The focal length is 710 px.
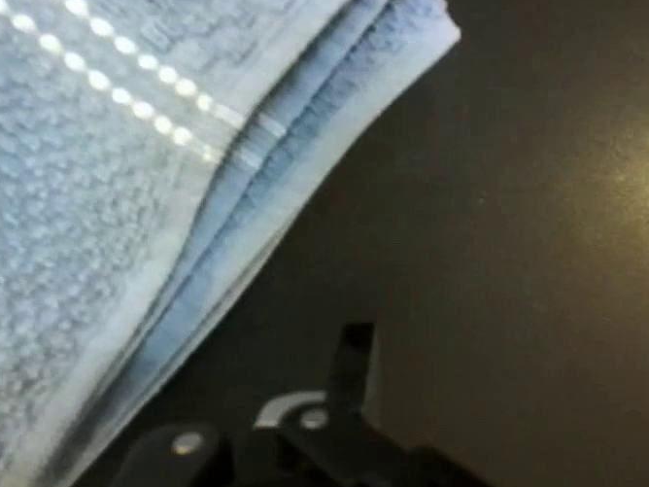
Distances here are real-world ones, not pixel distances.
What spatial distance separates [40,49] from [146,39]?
2.1 centimetres

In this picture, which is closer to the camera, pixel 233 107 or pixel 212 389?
pixel 233 107

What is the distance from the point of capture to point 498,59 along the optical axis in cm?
22.4

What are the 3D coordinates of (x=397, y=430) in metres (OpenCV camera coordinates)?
(0.023, 0.058, 0.217)

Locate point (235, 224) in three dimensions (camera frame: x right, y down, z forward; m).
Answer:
(-0.020, -0.004, 0.171)

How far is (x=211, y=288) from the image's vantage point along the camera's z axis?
16.8cm

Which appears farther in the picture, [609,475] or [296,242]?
[609,475]

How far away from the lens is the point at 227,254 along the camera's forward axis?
0.556ft

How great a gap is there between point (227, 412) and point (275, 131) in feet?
0.261

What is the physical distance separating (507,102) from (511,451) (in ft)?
0.382

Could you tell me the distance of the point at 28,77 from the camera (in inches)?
6.31

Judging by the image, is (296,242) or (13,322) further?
(296,242)

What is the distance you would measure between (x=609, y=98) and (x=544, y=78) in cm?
2.8

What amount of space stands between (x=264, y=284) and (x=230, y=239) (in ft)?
0.113

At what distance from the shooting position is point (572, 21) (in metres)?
0.233

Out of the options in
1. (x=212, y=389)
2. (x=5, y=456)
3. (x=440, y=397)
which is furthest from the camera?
(x=440, y=397)

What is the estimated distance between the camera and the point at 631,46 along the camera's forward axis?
0.242 m

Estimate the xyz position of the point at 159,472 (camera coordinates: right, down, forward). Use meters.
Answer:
(-0.023, 0.033, 0.105)

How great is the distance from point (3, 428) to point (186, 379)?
51 mm

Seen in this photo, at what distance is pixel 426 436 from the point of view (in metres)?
0.221

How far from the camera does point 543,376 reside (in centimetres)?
23.5

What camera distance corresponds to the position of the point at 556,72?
232 mm

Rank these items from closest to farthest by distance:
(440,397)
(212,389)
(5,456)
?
(5,456) → (212,389) → (440,397)
